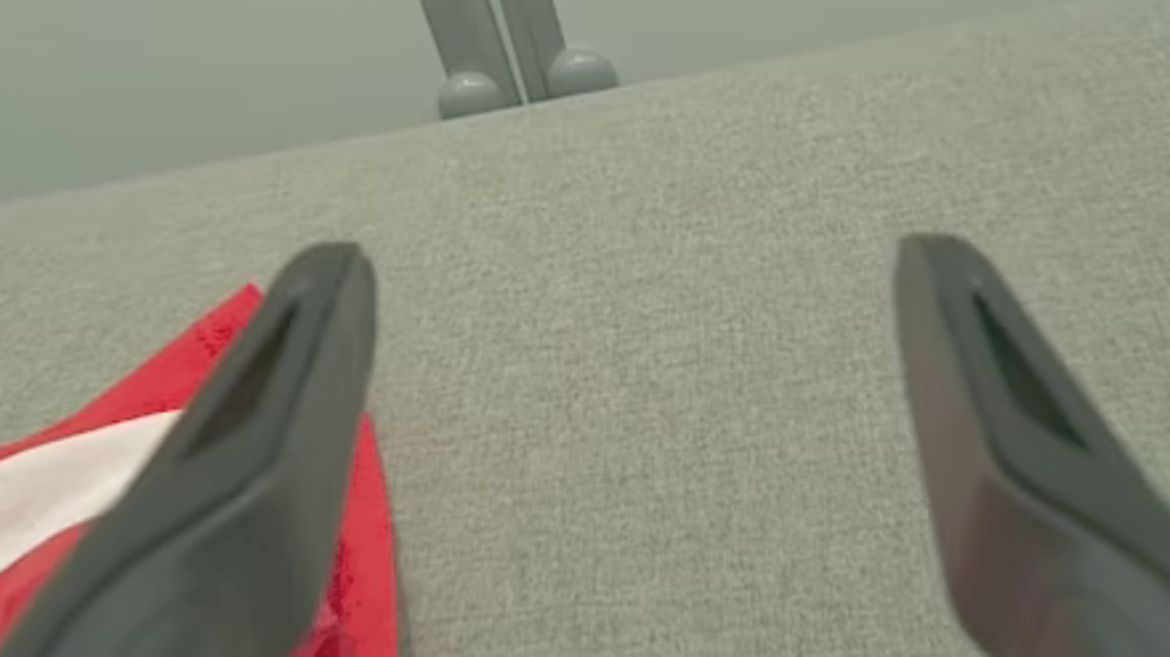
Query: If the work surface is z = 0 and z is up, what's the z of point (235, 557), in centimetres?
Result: 15.5
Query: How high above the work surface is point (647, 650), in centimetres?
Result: 0.0
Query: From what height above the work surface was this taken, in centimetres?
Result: 21.2
